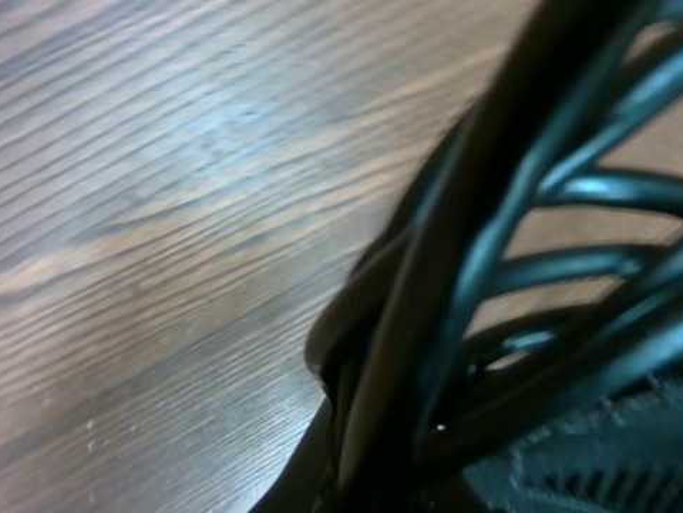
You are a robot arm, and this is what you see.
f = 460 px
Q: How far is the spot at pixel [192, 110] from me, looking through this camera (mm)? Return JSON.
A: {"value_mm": 245}
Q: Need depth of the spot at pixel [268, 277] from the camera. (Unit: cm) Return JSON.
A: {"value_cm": 26.1}
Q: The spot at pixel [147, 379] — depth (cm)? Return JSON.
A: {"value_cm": 24.8}
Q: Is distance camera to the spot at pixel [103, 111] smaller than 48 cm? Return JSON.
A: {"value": true}
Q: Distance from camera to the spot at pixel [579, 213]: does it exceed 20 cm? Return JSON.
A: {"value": true}
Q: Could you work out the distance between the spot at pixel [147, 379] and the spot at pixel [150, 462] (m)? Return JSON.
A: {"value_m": 0.044}
